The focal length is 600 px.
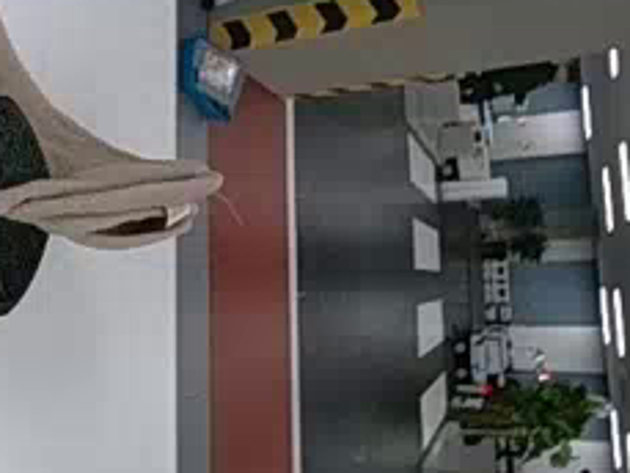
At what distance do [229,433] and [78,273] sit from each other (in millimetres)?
2257

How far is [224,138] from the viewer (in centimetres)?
250.7

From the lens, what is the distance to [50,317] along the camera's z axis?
1.191 ft

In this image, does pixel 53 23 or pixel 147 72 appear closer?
pixel 53 23

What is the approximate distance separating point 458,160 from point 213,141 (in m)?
6.98

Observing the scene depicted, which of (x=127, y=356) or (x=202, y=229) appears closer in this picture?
(x=127, y=356)

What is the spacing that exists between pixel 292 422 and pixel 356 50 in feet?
6.12

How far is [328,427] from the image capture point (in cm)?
361.0

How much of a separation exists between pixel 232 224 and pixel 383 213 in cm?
285.8

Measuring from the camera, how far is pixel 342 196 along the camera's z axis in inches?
163.13

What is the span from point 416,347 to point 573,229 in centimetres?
773.3

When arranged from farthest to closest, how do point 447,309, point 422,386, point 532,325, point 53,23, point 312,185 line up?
point 532,325 → point 447,309 → point 422,386 → point 312,185 → point 53,23

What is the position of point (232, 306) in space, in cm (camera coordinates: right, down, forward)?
(-35.8, 29.7, 254.4)

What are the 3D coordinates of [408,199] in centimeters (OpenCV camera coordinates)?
(95.7, -39.7, 640.4)

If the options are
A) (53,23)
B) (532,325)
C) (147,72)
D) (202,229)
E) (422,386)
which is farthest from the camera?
(532,325)

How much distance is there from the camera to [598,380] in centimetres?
1246.7

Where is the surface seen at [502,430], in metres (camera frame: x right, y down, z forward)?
(2.303, 2.415, 7.908)

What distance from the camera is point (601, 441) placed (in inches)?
456.79

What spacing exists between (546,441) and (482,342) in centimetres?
150.3

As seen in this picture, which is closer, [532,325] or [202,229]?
[202,229]

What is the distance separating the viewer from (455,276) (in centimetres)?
955.5

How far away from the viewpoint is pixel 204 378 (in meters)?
2.30

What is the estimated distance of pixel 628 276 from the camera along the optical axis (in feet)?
32.70
